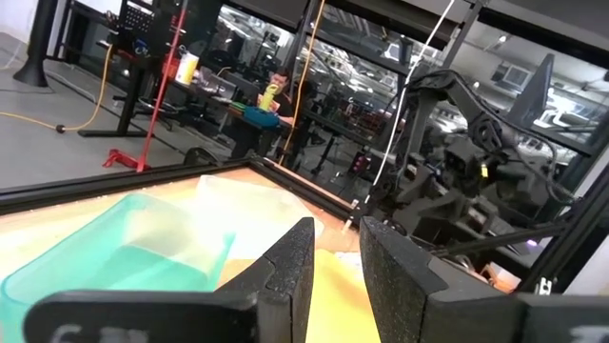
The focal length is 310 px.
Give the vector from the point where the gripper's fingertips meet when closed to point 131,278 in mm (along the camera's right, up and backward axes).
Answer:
(-195, -90, -211)

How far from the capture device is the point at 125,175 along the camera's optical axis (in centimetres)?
47.9

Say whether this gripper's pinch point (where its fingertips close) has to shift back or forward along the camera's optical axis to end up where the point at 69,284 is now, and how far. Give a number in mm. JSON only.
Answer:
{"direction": "forward", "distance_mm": 154}

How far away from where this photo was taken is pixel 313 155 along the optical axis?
3.647 m

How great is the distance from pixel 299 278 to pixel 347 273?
1.222ft

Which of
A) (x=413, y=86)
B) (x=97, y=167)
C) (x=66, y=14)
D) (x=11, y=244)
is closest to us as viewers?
(x=11, y=244)

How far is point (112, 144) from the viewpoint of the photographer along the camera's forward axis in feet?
8.451

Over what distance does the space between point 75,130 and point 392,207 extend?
2.785 meters

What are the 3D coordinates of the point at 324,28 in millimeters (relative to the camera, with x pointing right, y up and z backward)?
(188, 1648, -3454)

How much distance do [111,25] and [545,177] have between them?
2704mm

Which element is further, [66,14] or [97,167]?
[66,14]

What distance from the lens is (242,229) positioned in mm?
429

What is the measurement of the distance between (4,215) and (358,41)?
3.536m

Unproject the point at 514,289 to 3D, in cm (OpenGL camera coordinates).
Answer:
(47.4, -26.2, -69.8)

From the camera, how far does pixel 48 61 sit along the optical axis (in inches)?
144.28

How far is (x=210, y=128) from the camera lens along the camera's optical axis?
144.81 inches

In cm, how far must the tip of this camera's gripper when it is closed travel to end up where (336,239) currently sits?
56.3

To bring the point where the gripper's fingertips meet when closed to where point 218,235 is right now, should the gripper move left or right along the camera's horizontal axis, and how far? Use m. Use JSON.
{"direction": "left", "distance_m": 0.118}

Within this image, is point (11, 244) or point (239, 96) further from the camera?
point (239, 96)

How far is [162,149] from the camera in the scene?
9.667 ft

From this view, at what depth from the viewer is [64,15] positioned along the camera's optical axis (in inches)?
136.81

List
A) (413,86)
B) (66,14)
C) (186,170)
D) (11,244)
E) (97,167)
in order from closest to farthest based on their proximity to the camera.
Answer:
(11,244) → (186,170) → (413,86) → (97,167) → (66,14)

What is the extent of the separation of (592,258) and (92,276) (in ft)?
11.735

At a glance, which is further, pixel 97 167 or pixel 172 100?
pixel 172 100

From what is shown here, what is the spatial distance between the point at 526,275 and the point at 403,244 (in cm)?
78.9

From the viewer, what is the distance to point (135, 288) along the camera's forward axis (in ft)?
1.024

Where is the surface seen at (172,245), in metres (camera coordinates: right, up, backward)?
(-0.166, -0.087, -0.377)
